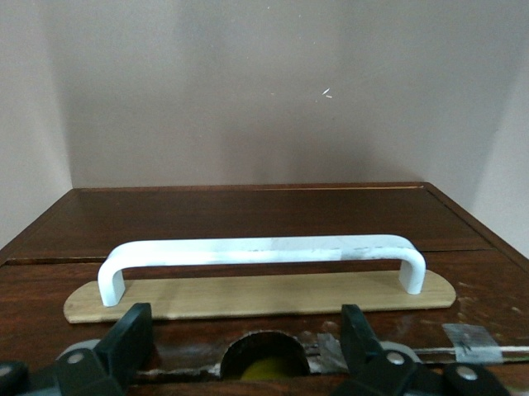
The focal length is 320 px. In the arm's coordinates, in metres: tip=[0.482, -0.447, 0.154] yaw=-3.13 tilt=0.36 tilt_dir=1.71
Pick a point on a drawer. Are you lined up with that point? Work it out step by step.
Drawer: pixel (249, 218)
Going straight down, the gripper lands at: (246, 322)
Error right in the picture ≈ 0.001 m
Error up in the picture ≈ 0.006 m
Picture right, in the arm's axes = (cos(yaw), sin(yaw)) = (cos(-3.13), sin(-3.13)) = (-1.000, -0.012)
Picture up, in the arm's axes = (-sin(yaw), cos(yaw)) = (0.012, -1.000)
Move = error right * picture right + error up * picture up = 0.001 * (-1.000, -0.012) + 0.006 * (0.012, -1.000) = (-0.001, -0.006) m
New position = tip + move = (0.482, -0.447) + (-0.001, -0.006) = (0.481, -0.453) m
Distance to move = sqrt((-0.001)^2 + (-0.006)^2) = 0.006 m
Lined up (within 0.02 m)? 0.006 < 0.02, so yes
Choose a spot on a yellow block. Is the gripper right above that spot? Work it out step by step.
Yellow block: pixel (269, 368)
Going straight down, the gripper lands at: (246, 322)
Error right in the picture ≈ 0.009 m
Error up in the picture ≈ 0.000 m
Picture right, in the arm's axes = (cos(yaw), sin(yaw)) = (cos(-3.13), sin(-3.13)) = (-1.000, -0.012)
Picture up, in the arm's axes = (-sin(yaw), cos(yaw)) = (0.012, -1.000)
Move = error right * picture right + error up * picture up = 0.009 * (-1.000, -0.012) + 0.000 * (0.012, -1.000) = (-0.009, 0.000) m
New position = tip + move = (0.482, -0.447) + (-0.009, 0.000) = (0.473, -0.447) m
Distance to move = sqrt((-0.009)^2 + 0.000^2) = 0.009 m
Lined up (within 0.02 m)? 0.009 < 0.02, so yes
